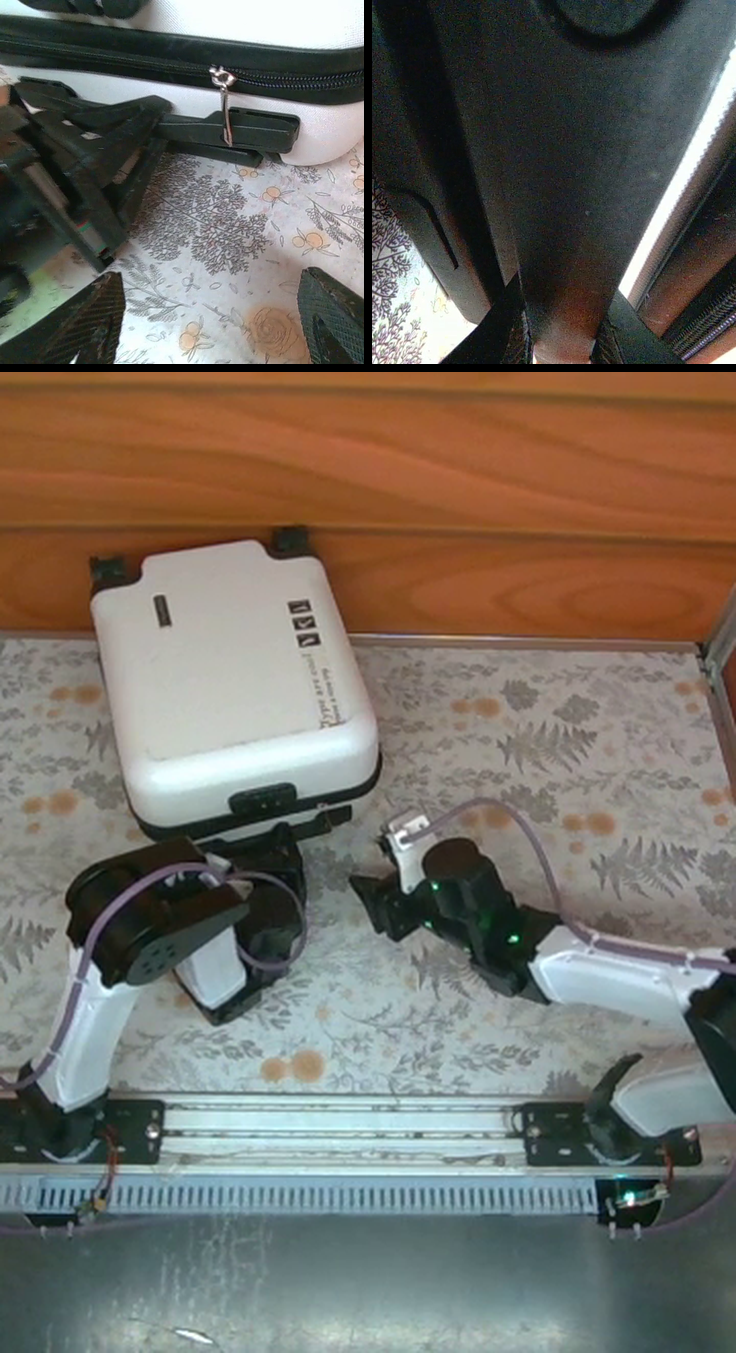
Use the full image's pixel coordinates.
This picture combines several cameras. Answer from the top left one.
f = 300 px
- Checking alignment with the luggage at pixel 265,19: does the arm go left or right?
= right
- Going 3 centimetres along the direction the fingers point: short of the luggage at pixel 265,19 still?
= yes
